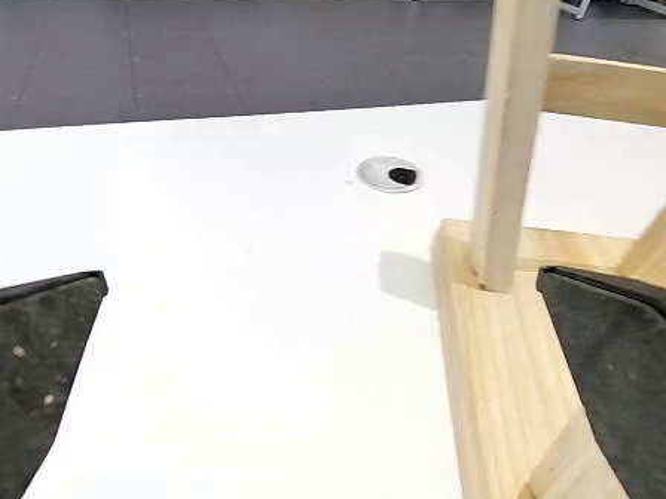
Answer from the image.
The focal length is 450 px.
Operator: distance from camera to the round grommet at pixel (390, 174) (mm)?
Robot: 416 mm
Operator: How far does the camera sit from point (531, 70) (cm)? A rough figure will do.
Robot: 21 cm
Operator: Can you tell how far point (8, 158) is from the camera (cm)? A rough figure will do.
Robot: 39 cm
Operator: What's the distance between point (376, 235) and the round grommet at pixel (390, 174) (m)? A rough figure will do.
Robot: 0.10 m
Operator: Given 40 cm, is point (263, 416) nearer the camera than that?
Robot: yes
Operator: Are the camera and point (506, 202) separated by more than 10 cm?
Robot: yes
